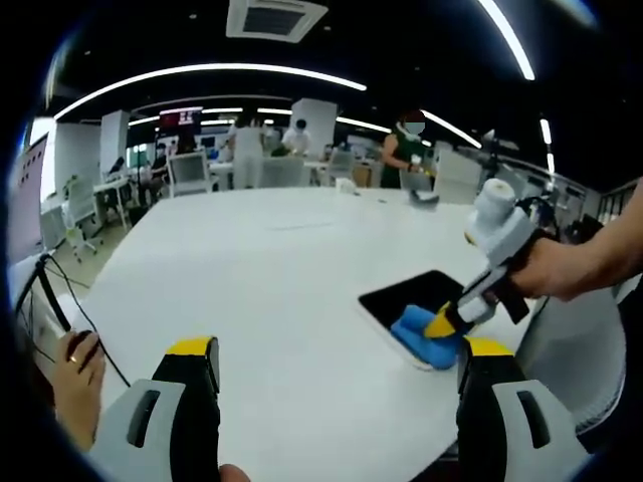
Please report the distance between the lens and point <198, 130>. Report lengths in inches. Format: JSON

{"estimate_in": 80.4}

Please report the distance between the lens and point <193, 128>. Report lengths in inches. Format: JSON

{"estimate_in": 78.1}

Please report the distance between the lens and point <368, 218>. Report lengths in inches. Format: JSON

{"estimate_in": 29.3}

Please report the distance between the lens and point <320, 275>. Report lengths in inches. Format: JSON

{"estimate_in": 15.2}

Please report the distance between the lens and point <398, 395>. Report lengths in inches. Format: JSON

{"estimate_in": 7.0}

Please report the distance between the lens and point <306, 233>. Report lengths in inches. Format: JSON

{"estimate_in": 22.3}

Say the depth of point <452, 127>. Report lengths in inches. Format: JSON

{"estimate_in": 176.4}

How far off is point <398, 395> from point <198, 130>, in inches? Format: JSON

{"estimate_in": 120.5}

